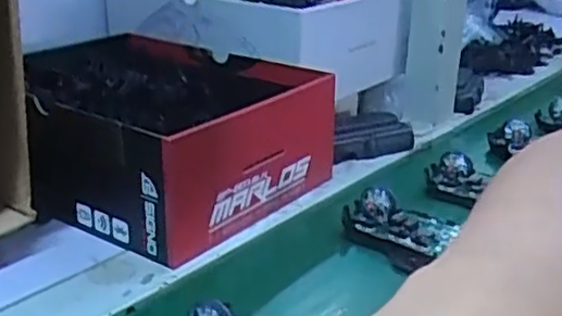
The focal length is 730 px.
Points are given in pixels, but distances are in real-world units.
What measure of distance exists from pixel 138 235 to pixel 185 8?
246mm

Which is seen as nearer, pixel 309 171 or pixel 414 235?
pixel 414 235

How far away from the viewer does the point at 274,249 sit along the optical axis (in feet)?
1.62

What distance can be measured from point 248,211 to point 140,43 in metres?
0.24

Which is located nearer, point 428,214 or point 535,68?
point 428,214

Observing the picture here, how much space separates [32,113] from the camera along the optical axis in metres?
0.50

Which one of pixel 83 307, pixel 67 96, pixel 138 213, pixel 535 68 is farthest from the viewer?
pixel 535 68

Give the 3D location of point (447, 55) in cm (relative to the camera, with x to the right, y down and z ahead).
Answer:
(16.2, -9.9, 71.0)

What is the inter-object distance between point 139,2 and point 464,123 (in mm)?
338

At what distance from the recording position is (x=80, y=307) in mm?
424

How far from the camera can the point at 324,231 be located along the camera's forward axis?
0.53 m

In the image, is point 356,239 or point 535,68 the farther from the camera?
point 535,68

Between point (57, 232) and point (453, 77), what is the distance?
41.8 cm

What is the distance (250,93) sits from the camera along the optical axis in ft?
2.04

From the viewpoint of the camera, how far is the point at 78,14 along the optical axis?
716 millimetres

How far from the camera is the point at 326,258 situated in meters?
0.49

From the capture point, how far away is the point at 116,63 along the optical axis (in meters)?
0.66

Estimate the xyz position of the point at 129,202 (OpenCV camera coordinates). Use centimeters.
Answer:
(-9.8, 2.9, 47.5)

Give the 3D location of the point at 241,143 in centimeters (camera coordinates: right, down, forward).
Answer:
(-2.7, -1.0, 50.8)

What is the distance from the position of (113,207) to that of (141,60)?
21.9 cm

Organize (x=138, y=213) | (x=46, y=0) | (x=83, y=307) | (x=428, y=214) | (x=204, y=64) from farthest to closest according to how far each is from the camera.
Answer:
(x=46, y=0) → (x=204, y=64) → (x=428, y=214) → (x=138, y=213) → (x=83, y=307)

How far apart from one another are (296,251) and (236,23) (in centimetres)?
21.7

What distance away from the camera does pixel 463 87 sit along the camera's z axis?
0.74 m
